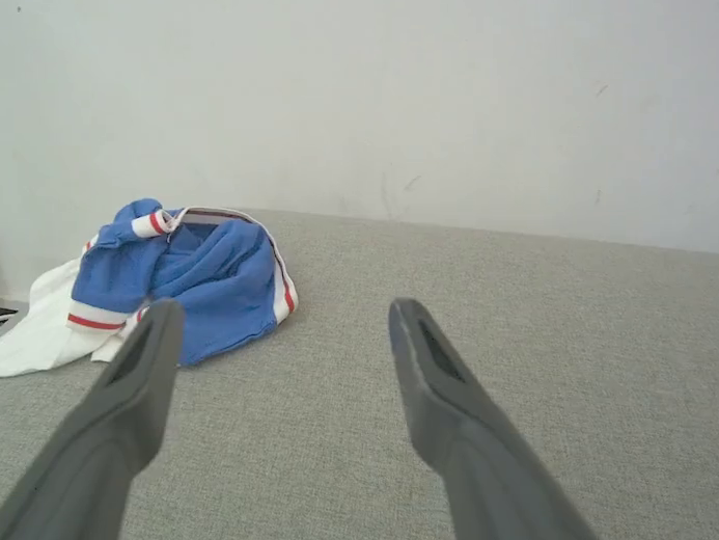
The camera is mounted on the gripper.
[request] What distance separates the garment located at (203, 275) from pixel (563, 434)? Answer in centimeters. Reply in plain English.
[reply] The distance of the garment located at (203, 275) from pixel (563, 434) is about 23.9 centimetres.
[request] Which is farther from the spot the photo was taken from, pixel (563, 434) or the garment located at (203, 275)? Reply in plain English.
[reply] Checking pixel (563, 434) against the garment located at (203, 275), the farther from the camera turns out to be the garment located at (203, 275).
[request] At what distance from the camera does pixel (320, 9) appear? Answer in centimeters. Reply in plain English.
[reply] The picture puts pixel (320, 9) at a depth of 60.3 centimetres.
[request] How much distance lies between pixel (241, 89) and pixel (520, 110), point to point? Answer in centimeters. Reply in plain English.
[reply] distance from pixel (241, 89) to pixel (520, 110) is roughly 35.7 centimetres
